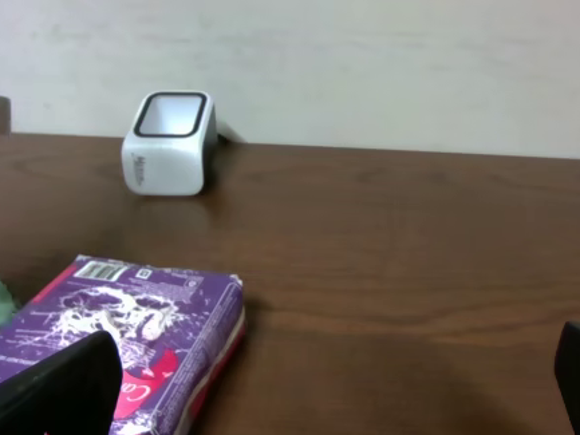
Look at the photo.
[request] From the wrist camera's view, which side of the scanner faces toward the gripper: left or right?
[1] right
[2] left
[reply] [1]
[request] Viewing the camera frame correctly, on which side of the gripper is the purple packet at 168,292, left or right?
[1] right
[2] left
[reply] [2]
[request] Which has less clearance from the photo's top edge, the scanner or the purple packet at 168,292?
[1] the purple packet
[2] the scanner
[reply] [2]
